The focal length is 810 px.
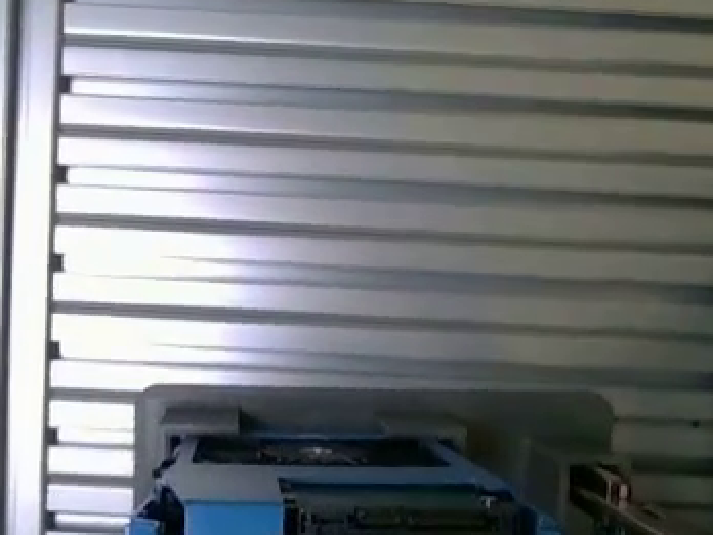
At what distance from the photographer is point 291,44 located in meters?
0.373

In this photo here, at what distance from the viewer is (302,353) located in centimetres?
37.1

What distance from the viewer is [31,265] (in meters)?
0.355

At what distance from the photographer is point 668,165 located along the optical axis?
395 mm

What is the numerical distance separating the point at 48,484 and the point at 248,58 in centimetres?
21.7

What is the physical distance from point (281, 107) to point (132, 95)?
68 millimetres

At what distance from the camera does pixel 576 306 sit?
0.389 m

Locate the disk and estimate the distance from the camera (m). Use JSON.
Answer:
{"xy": [378, 505], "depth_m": 0.222}

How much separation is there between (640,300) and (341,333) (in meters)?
0.139

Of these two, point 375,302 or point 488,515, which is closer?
point 488,515

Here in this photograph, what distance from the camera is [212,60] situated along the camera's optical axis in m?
0.368

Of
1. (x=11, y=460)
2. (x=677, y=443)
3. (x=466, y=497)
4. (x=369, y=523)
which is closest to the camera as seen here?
(x=369, y=523)

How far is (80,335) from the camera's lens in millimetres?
357

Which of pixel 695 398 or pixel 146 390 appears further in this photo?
pixel 695 398

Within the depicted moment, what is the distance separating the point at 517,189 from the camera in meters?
0.386

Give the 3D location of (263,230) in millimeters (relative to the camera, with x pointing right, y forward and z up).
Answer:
(-43, 369, 17)

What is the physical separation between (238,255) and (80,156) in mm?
85

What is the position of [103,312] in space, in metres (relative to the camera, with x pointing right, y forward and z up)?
(-0.116, 0.361, -0.020)
